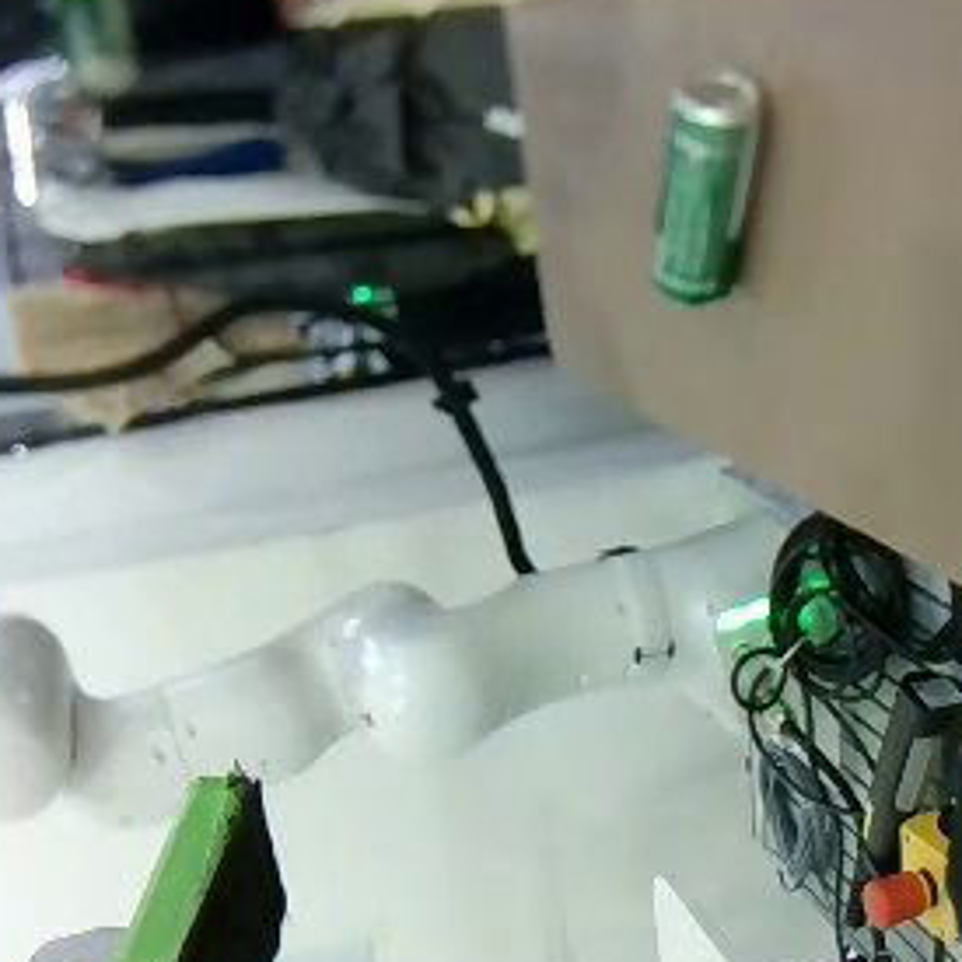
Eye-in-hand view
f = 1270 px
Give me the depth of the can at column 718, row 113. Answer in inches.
Roughly 26.2 inches from the viewpoint.
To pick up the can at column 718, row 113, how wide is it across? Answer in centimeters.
About 4.9 centimeters.
